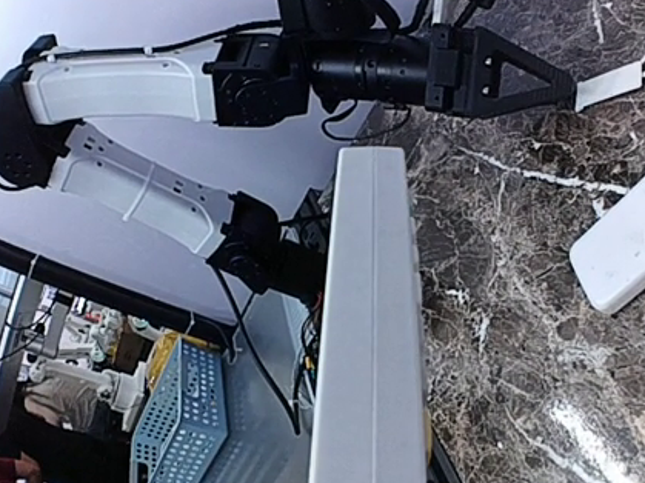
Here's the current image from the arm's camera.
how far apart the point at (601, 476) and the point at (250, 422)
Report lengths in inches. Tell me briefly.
Looks like 20.6 inches.
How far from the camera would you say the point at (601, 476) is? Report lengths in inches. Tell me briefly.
The camera is 9.4 inches from the point at (601, 476).
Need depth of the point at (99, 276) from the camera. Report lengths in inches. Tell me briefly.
Depth: 31.7 inches.
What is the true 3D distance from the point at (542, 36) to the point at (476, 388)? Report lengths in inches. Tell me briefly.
Looks like 12.5 inches.
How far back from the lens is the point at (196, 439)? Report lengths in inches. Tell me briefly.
It's about 28.5 inches away.
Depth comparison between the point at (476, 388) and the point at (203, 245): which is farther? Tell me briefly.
That's the point at (203, 245).
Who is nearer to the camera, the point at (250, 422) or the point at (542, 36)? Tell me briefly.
It's the point at (542, 36).
